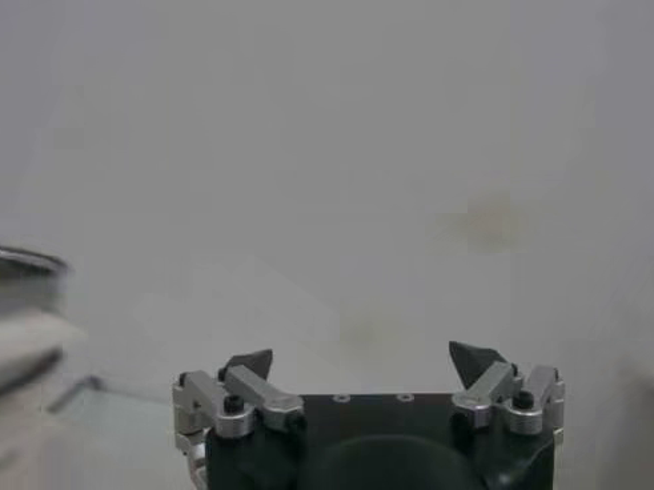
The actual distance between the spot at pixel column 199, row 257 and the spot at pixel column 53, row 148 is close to 11.6 in.
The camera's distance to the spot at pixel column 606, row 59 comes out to 21.9 in.
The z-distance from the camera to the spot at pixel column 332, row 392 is 23.8 in.
